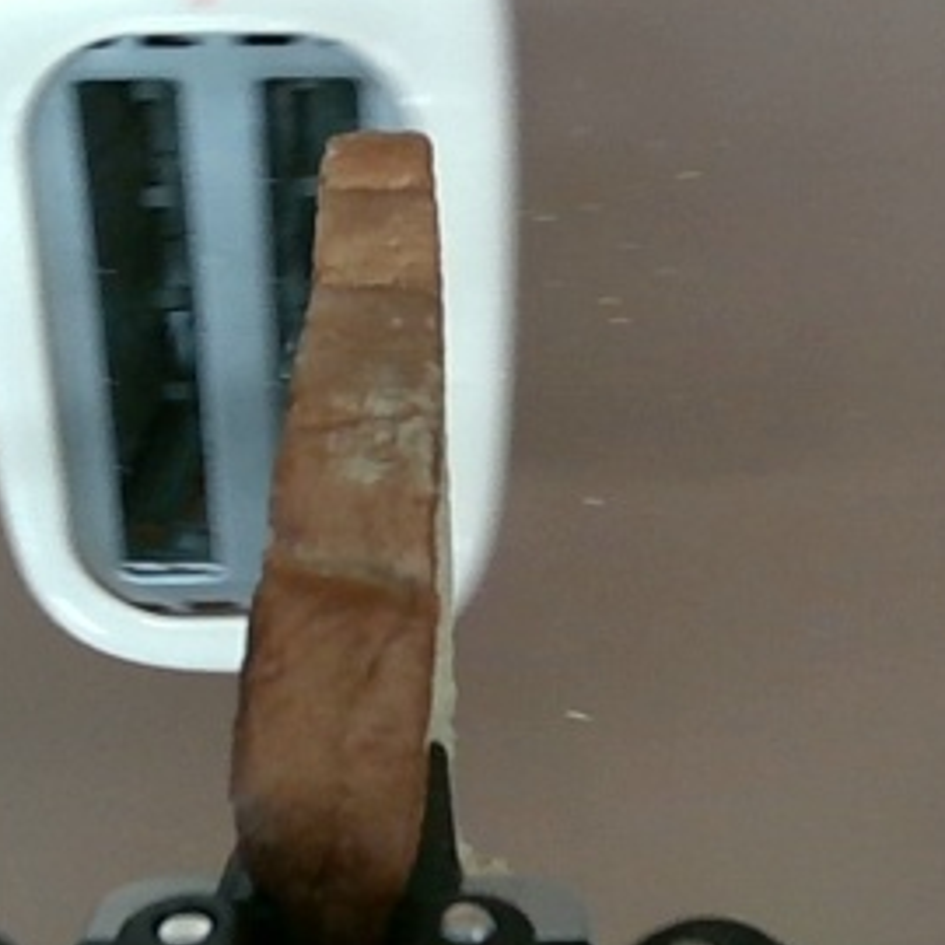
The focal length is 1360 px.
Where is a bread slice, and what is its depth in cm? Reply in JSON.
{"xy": [348, 701], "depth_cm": 12.9}
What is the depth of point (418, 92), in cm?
29.8
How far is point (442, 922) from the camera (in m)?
0.117
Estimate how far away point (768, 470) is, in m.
0.519
